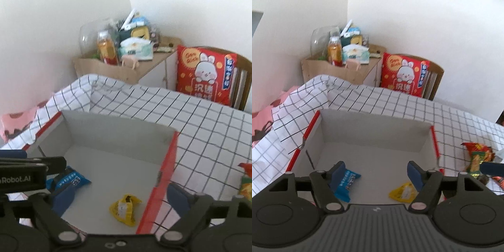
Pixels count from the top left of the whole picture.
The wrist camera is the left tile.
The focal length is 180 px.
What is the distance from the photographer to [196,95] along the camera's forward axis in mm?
977

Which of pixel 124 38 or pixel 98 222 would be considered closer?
pixel 98 222

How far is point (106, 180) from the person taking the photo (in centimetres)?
36.3

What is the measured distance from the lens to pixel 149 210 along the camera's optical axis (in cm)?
20.9

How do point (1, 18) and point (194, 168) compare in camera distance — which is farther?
point (1, 18)

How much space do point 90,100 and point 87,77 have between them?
12.4 centimetres

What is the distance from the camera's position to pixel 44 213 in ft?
0.213

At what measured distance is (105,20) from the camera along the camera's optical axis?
2.472ft

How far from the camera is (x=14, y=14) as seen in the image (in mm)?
487

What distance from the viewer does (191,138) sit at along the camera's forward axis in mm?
423

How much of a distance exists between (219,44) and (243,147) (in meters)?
0.795

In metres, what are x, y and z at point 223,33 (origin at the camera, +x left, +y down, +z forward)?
(-0.567, -0.555, 0.824)

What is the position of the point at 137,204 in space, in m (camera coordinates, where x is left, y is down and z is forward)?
(-0.022, 0.144, 0.305)

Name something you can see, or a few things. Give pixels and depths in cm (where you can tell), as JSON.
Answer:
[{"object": "large red rabbit-print bag", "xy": [204, 76], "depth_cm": 90.9}, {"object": "blue snack packet", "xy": [70, 180]}, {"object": "yellow snack packet", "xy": [124, 209], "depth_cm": 27.0}]

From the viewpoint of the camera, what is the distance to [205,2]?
2.522 ft

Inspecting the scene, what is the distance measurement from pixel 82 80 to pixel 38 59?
227mm

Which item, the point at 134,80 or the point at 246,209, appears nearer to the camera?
the point at 246,209

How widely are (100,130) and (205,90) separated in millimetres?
776
